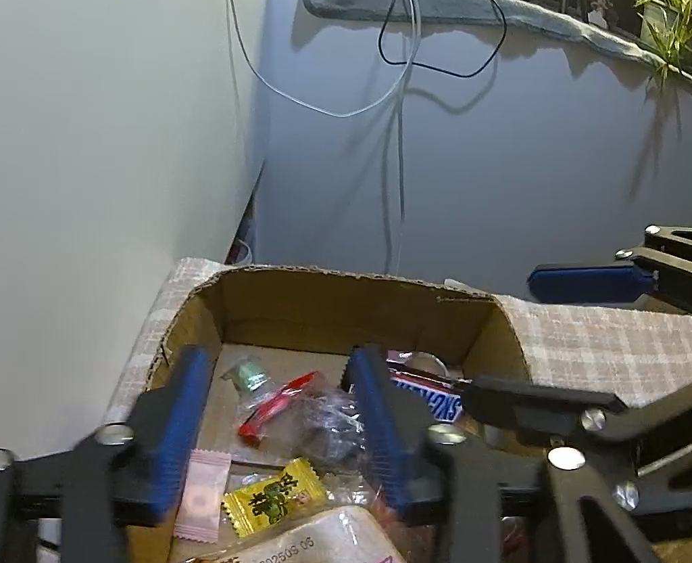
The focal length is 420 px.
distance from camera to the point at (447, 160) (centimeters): 65.1
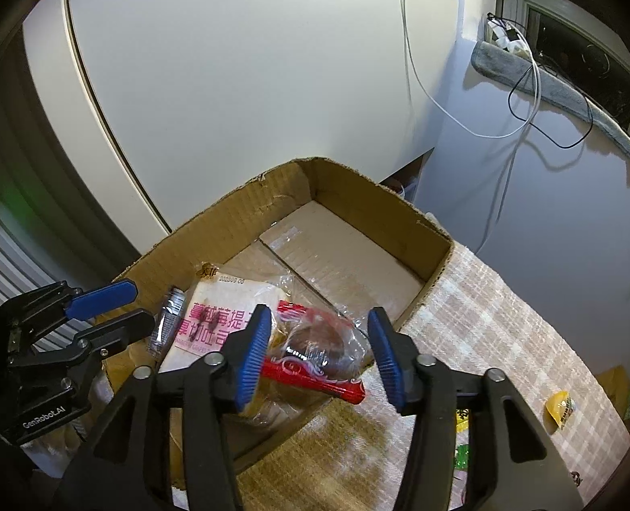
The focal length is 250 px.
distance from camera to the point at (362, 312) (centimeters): 19.6
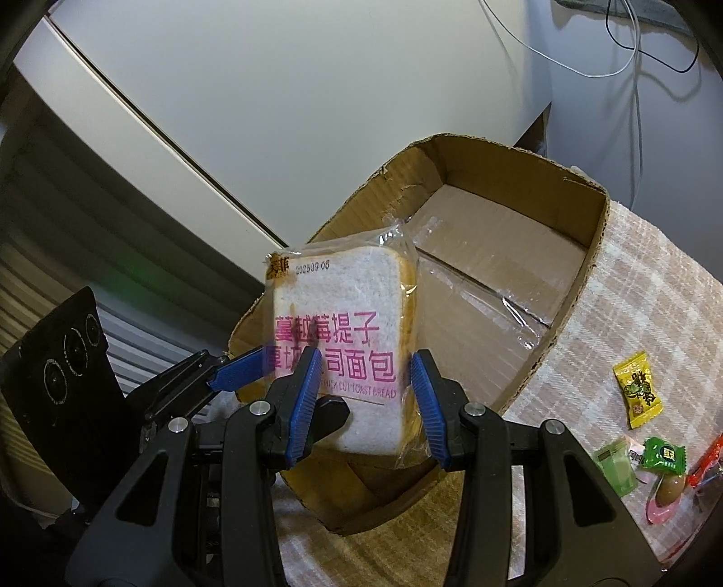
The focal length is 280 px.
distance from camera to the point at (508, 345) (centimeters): 16.4
